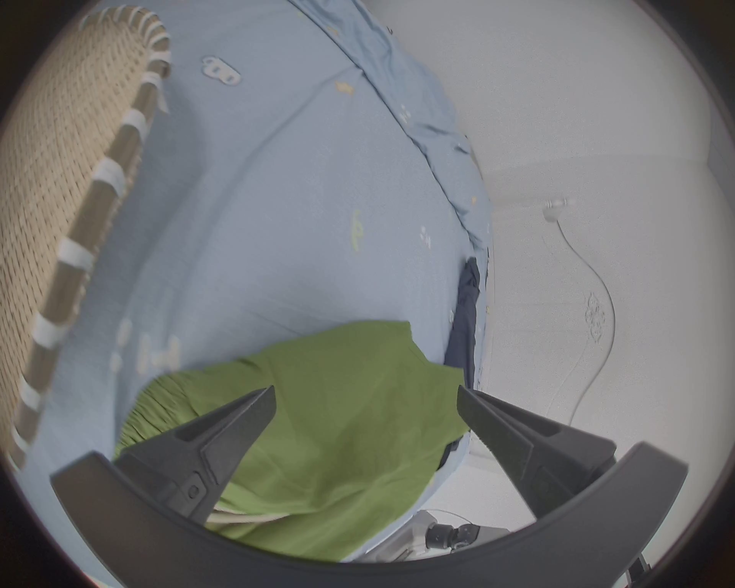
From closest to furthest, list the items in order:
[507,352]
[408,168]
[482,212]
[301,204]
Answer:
[301,204]
[408,168]
[482,212]
[507,352]

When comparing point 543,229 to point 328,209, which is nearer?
point 328,209

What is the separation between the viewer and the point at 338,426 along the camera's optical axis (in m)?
0.160

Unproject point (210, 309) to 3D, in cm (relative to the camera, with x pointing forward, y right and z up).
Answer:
(11.6, -10.9, -1.0)

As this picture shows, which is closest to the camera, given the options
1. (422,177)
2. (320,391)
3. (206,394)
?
(206,394)

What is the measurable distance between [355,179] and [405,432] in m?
0.331

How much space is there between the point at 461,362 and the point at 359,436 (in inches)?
13.51

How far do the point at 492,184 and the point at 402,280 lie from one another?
5.060 ft

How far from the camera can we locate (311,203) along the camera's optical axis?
0.184m

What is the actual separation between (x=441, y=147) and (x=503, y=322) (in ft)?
2.733

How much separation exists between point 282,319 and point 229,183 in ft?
0.390

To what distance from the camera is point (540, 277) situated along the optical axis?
804 mm

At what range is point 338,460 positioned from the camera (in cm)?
15.8

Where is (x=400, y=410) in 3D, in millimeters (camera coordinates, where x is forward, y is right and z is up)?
(228, 42, -146)

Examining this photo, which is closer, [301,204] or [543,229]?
[301,204]

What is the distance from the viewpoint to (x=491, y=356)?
842 millimetres

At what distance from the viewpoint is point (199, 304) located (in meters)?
0.110

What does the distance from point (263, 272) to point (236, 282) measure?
0.024m

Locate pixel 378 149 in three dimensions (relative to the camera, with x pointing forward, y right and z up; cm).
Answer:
(27.8, 1.8, 23.5)

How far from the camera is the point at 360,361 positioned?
0.185 metres

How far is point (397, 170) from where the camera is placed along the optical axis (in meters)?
0.315

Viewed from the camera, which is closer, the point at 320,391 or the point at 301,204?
the point at 320,391

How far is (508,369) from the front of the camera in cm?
76.7
